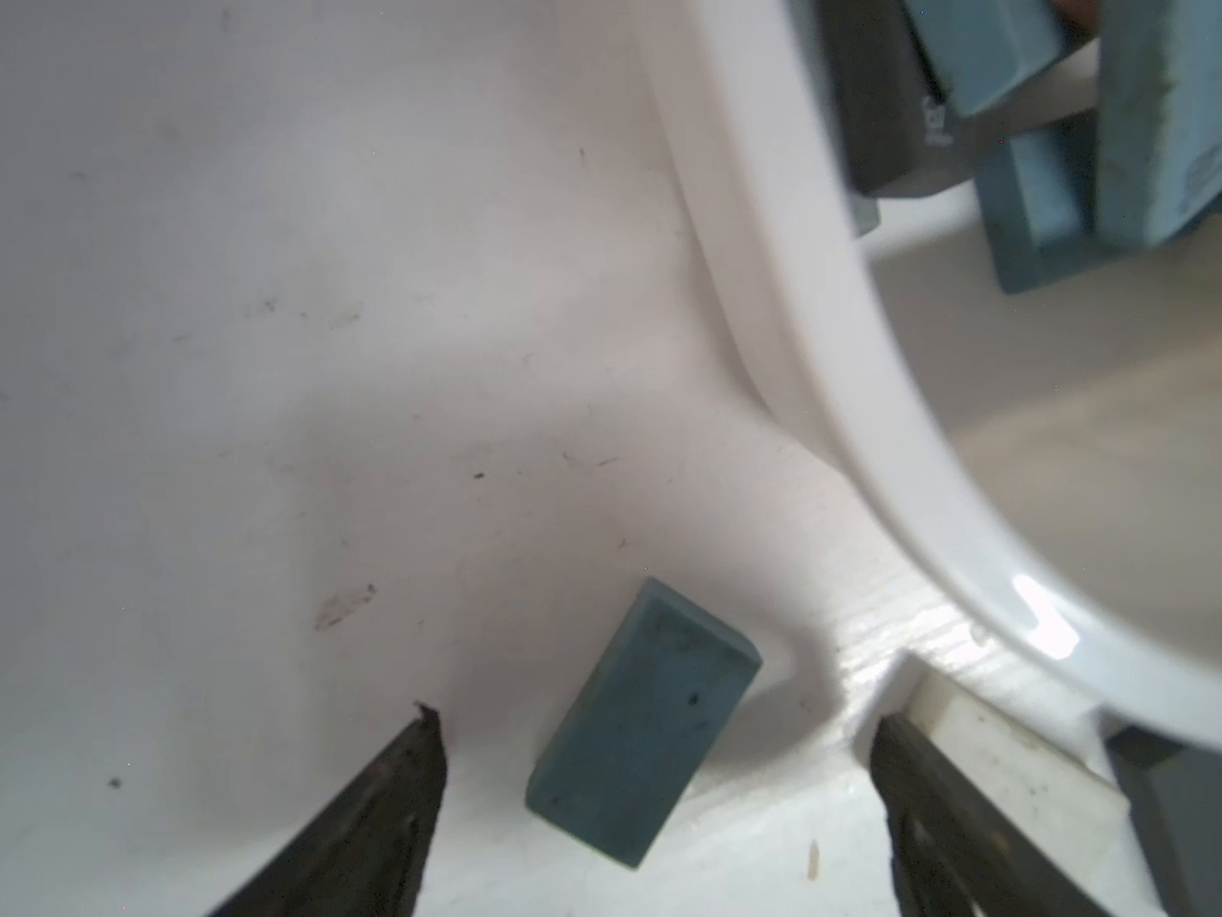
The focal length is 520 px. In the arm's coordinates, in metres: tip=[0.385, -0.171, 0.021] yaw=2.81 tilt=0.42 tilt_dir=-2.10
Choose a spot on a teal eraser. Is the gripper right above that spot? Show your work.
Teal eraser: pixel (641, 724)
Where the gripper would land: (651, 739)
Gap right in the image ≈ -0.002 m
Gap up in the image ≈ 0.003 m
Image right, in the arm's axes = (cos(yaw), sin(yaw)) = (cos(2.81), sin(2.81)) = (-0.946, 0.326)
Image up, in the arm's axes = (-sin(yaw), cos(yaw)) = (-0.326, -0.946)
Move = gap right · image right + gap up · image up = -0.002 · (-0.946, 0.326) + 0.003 · (-0.326, -0.946) = (0.001, -0.003) m
Target = tip + move = (0.385, -0.171) + (0.001, -0.003) = (0.386, -0.174) m
Distance to move = √(0.001² + (-0.003)²) = 0.003 m
Lined up (within 0.02 m)? 0.003 < 0.02, so yes
